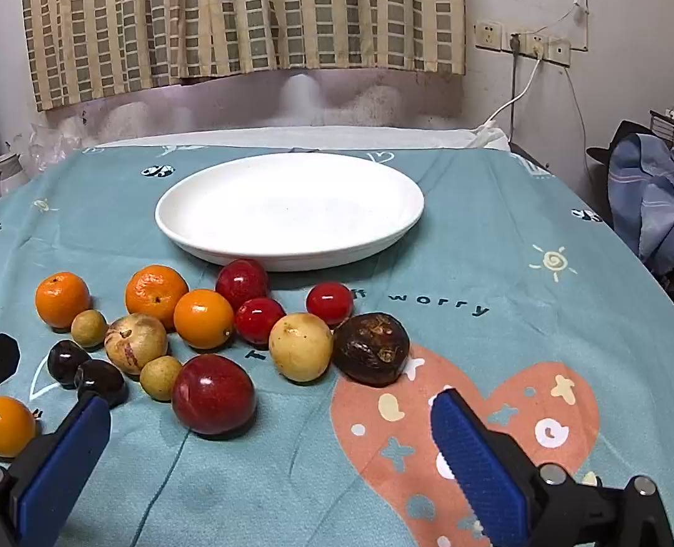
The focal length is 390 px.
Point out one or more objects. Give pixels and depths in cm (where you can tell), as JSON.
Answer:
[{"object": "blue cloth", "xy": [278, 533], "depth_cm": 13.3}, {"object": "white plate", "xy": [178, 227]}]

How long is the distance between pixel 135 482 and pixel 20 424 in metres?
0.076

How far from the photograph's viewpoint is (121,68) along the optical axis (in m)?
0.993

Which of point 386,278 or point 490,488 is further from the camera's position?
point 386,278

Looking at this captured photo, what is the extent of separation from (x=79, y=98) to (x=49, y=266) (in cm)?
105.7

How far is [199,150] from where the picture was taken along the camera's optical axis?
60.8 cm

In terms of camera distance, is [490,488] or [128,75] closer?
[490,488]

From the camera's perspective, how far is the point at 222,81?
1.073 metres

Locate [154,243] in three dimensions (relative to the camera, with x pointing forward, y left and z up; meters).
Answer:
(0.343, 0.176, 0.030)

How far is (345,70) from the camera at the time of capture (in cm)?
105.2

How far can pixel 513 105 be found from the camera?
1.040 meters

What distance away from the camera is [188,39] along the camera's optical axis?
2.863ft

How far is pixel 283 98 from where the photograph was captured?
1.105 meters

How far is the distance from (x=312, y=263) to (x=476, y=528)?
20.2 centimetres

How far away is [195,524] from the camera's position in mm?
132

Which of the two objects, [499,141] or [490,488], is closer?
[490,488]

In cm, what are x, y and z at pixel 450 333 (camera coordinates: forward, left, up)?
(24.1, -7.5, -3.8)

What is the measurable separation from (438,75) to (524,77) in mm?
290
